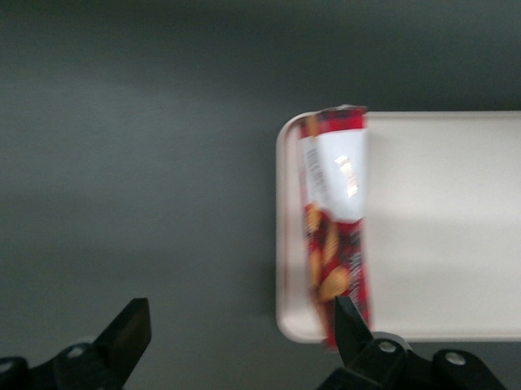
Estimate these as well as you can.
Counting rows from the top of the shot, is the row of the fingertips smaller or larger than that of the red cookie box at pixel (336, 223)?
larger
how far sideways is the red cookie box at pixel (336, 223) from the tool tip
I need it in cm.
right 7.7
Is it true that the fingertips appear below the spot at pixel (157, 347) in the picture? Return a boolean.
false
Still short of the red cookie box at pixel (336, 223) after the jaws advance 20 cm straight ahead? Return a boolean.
false
